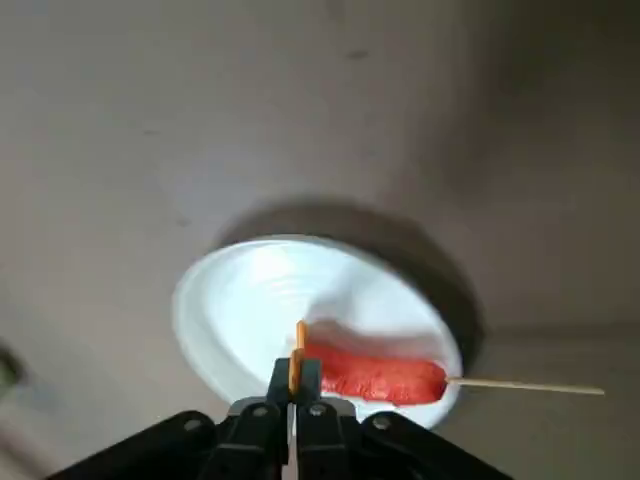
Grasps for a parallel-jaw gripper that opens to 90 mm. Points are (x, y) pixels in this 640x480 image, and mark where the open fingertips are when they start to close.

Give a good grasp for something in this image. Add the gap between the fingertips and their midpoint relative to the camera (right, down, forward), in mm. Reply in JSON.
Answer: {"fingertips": [[455, 403], [457, 335]], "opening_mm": 62, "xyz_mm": [79, 77, 227]}

